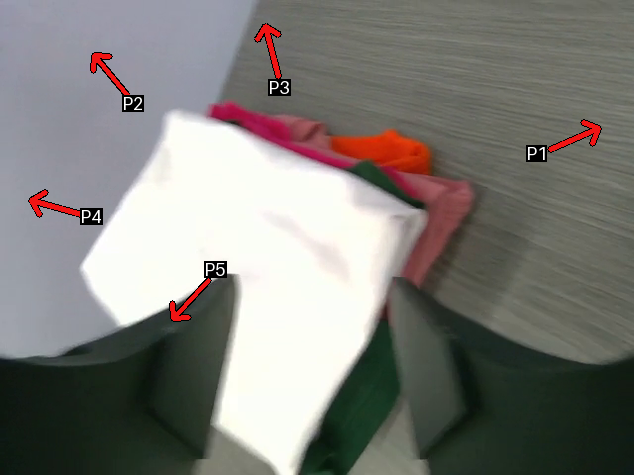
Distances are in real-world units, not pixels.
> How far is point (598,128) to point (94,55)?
51.4 centimetres.
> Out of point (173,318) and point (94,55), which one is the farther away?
Point (94,55).
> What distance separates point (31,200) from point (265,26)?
36.3 centimetres.
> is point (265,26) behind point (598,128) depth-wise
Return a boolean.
True
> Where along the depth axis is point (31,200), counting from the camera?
48.2 centimetres.
